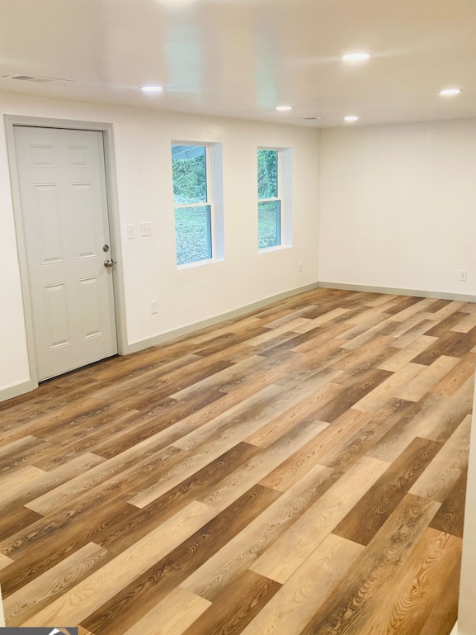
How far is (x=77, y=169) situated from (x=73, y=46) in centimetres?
217

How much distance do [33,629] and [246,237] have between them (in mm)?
5300

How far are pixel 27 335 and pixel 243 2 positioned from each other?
3177mm

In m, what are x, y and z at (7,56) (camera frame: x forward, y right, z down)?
(2.91, -1.20, -1.35)

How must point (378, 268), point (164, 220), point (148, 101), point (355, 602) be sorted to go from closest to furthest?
point (355, 602)
point (148, 101)
point (164, 220)
point (378, 268)

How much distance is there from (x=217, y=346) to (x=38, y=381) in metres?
1.75

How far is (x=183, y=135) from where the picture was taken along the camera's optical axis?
5725 mm

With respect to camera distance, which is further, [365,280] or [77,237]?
[365,280]

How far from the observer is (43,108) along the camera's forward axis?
4.36 meters

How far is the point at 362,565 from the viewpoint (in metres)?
2.44

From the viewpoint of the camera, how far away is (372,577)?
235 cm

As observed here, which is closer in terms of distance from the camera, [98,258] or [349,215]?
[98,258]

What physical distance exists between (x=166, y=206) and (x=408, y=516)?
152 inches

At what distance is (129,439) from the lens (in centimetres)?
367

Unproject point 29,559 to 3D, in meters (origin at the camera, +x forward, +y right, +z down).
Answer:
(2.52, -0.93, 1.07)

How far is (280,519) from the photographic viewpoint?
277cm

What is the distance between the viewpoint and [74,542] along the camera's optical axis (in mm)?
2632

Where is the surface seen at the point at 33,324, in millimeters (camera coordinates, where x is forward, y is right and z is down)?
(4509, -1634, 59)

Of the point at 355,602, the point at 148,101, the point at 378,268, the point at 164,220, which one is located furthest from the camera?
the point at 378,268

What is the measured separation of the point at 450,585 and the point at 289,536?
28.1 inches

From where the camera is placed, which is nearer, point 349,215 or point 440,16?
point 440,16

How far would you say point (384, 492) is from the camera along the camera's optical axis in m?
2.99

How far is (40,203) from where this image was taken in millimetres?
4516
